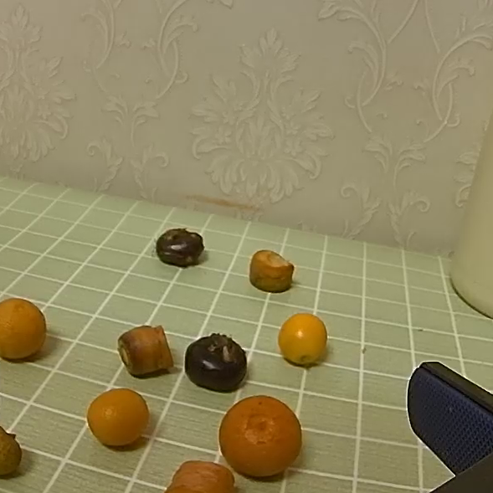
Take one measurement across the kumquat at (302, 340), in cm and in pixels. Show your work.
Real span: about 3.6 cm
Edge pixels: (302, 312), (302, 367)
Apparent span = 367 - 312 = 55 px
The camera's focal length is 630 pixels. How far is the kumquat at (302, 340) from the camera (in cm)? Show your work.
Depth = focal length * real span / apparent span = 630 * 3.6 / 55 = 41.2 cm
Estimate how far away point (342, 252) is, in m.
0.581
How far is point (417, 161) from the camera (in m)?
0.588
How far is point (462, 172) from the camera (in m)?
0.581
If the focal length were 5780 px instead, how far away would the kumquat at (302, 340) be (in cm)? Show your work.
Depth = focal length * real span / apparent span = 5780 * 3.6 / 55 = 378.3 cm
